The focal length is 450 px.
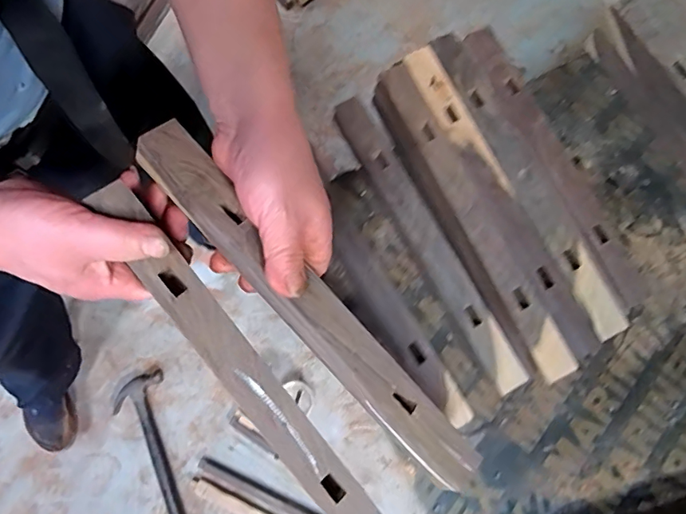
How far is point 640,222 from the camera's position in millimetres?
489

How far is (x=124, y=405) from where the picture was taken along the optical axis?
1.109 m

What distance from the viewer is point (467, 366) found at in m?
0.452

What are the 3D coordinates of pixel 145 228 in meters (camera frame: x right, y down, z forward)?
(-0.122, -0.018, 0.282)

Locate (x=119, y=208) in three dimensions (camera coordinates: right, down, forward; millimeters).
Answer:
(-146, -32, 297)

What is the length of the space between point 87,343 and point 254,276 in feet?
3.407

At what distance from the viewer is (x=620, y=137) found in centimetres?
51.1

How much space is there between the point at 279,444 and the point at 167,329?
932 millimetres

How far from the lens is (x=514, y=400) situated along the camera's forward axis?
447mm

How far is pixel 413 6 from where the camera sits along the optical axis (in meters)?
1.396

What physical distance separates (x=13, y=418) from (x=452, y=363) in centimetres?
116.7

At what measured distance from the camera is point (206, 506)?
3.491 ft

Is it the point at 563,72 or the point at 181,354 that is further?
the point at 181,354

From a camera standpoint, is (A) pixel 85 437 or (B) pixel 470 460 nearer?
(B) pixel 470 460

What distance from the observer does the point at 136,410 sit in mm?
1109

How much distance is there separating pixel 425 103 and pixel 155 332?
961mm

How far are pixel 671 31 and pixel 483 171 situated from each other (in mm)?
266

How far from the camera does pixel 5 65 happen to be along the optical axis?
0.305 meters

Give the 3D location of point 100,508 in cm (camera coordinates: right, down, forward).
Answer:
(-57.3, 59.4, 107.2)

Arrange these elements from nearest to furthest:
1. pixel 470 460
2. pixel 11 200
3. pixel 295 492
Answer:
pixel 11 200
pixel 470 460
pixel 295 492

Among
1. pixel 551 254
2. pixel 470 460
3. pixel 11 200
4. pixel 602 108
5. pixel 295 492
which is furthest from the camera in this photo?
pixel 295 492

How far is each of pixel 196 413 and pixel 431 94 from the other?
968mm

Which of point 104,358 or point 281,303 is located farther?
point 104,358
